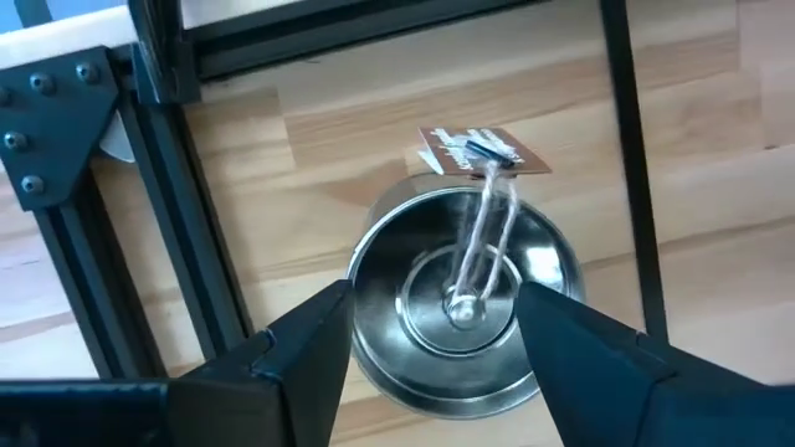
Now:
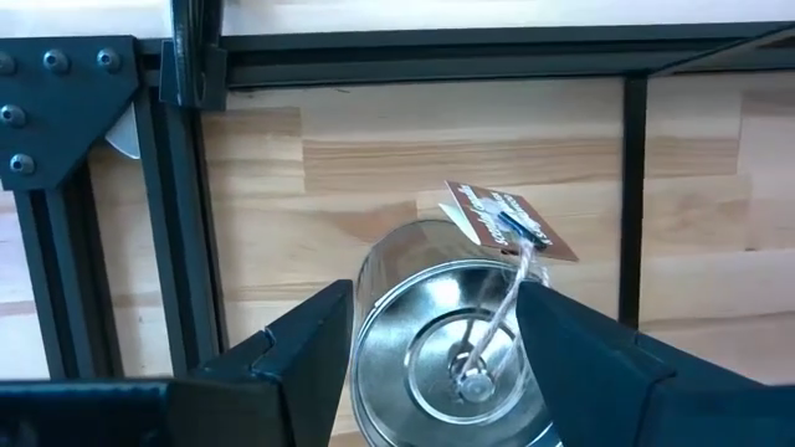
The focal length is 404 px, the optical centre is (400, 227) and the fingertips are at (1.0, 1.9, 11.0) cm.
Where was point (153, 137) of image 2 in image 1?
[142, 139]
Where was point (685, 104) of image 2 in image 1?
[671, 6]
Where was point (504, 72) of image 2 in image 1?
[470, 9]
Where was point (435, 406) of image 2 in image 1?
[434, 341]
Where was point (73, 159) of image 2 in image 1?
[76, 172]
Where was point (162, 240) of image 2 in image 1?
[170, 238]
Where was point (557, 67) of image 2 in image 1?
out of view
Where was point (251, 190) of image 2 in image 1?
[246, 175]
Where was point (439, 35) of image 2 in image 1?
out of view
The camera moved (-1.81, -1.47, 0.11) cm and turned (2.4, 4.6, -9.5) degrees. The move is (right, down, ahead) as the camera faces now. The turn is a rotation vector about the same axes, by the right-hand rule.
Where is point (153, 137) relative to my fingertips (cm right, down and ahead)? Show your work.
In image 1: (142, 139)
Lens distortion: small
Without the rotation = (142, 139) rotated by (-2.4, -4.6, 9.5) degrees = (115, 106)
Parallax in x = 115 - 153 = -38 px
Pixels from centre = 115 - 400 = -285 px
Depth = (focal length * move right - pixels from centre * move ahead) / parallax = (404 * (-1.81) - (-285) * 0.11) / (-38) = (-731.24 - (-31.35)) / (-38) = -699.89 / (-38) = 18.4 cm
Right of the camera: about -11.4 cm
Down from the camera: about -4.1 cm
Offset = (right, down, depth) - fingertips = (-11.4, -4.1, 18.4) - (1.0, 1.9, 11.0) = (-12.4, -6.0, 7.4) cm
Is that point where the fingertips would close? no
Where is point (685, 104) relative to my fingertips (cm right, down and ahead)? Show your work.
In image 1: (671, 6)
Lens distortion: small
Without the rotation = (671, 6) rotated by (-2.4, -4.6, 9.5) degrees = (650, 79)
Parallax in x = 650 - 685 = -35 px
Pixels from centre = 650 - 400 = 250 px
Depth = (focal length * move right - pixels from centre * move ahead) / parallax = (404 * (-1.81) - 250 * 0.11) / (-35) = (-731.24 - 27.5) / (-35) = -758.74 / (-35) = 21.7 cm
Right of the camera: about 15.5 cm
Down from the camera: about -6.7 cm
Offset = (right, down, depth) - fingertips = (15.5, -6.7, 21.7) - (1.0, 1.9, 11.0) = (14.5, -8.6, 10.7) cm
Is that point where the fingertips would close? no
